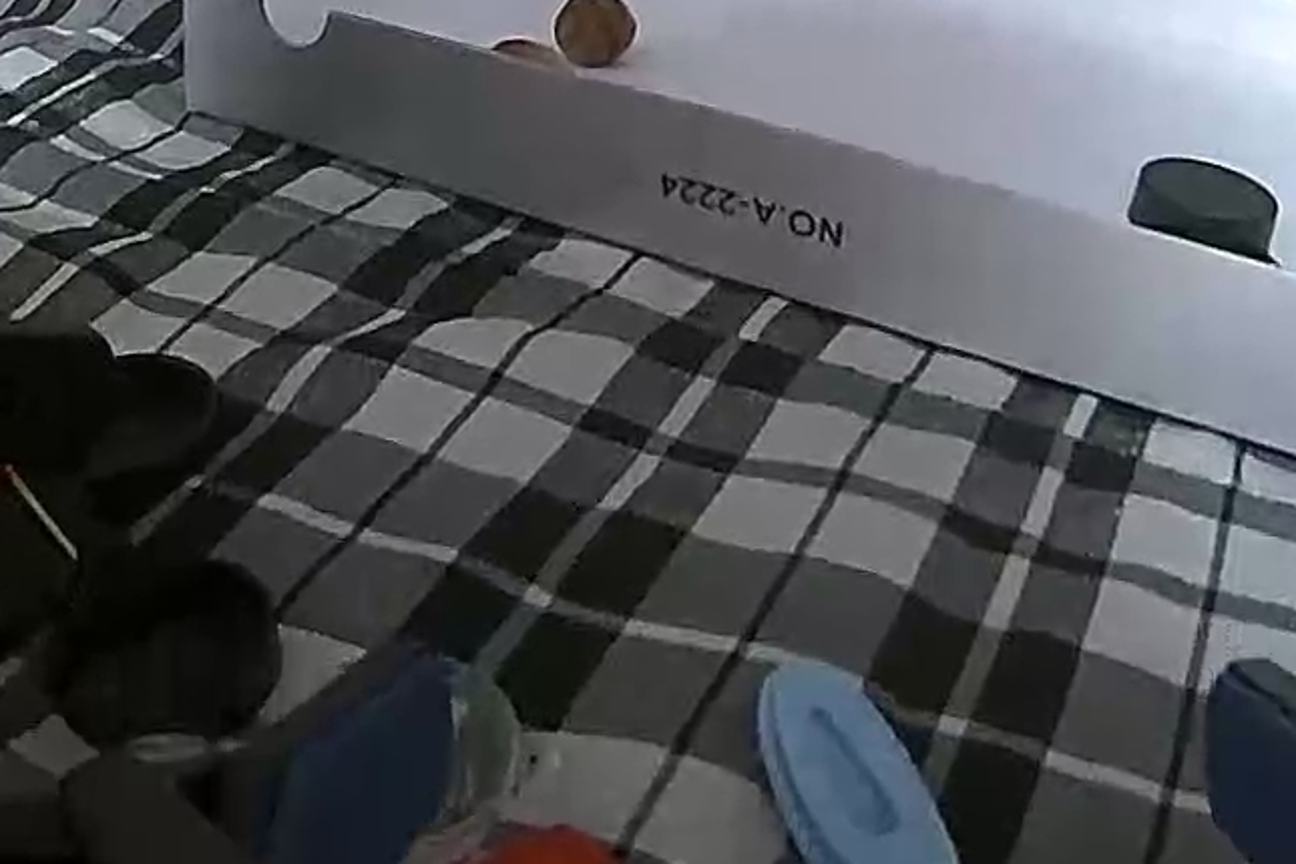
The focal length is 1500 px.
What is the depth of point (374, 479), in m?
0.221
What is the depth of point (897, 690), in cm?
19.6
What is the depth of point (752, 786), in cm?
17.8
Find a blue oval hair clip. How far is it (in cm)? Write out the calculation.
Pixel: (854, 804)
Edge pixels: (795, 841), (920, 778)
Size in the image = sqrt((920 - 795)^2 + (841 - 778)^2) = 140 px
Physical size: about 1.7 cm
Depth = focal length * physical size / size in the image = 1500 * 1.7 / 140 = 18.2 cm
